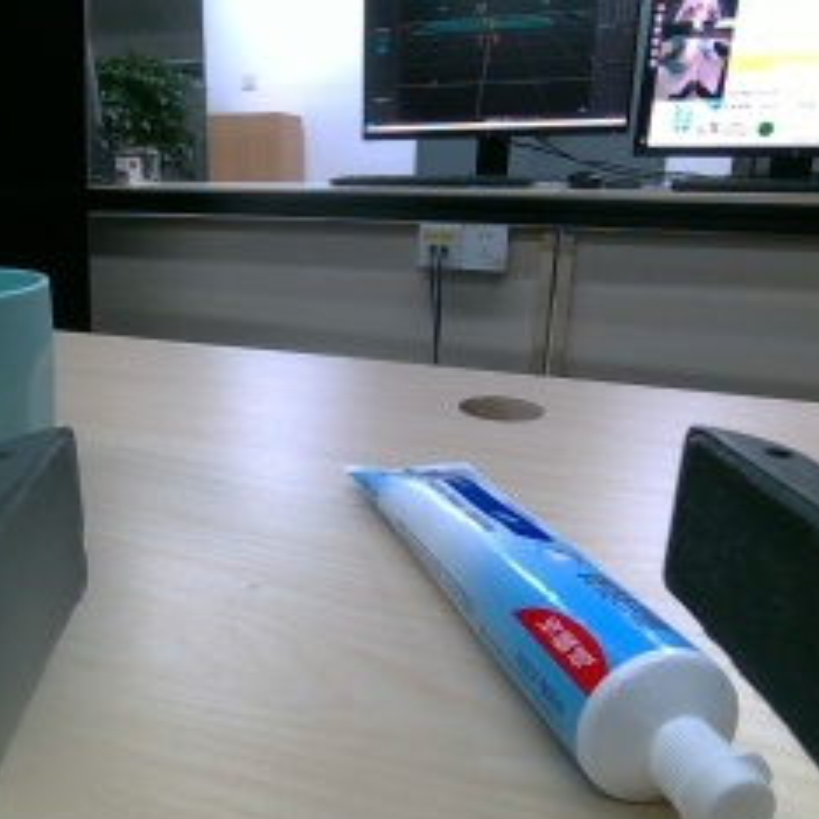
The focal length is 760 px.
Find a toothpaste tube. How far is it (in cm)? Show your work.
Location: (540, 614)
Edge pixels: (523, 684), (622, 585)
Apparent size = sqrt((622 - 523)^2 + (684 - 585)^2) = 140 px
Real size: about 3.5 cm
Distance from the camera = focal length * real size / apparent size = 760 * 3.5 / 140 = 19.0 cm
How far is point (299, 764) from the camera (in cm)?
18.1
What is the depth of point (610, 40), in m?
1.53
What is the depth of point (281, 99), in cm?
265.7
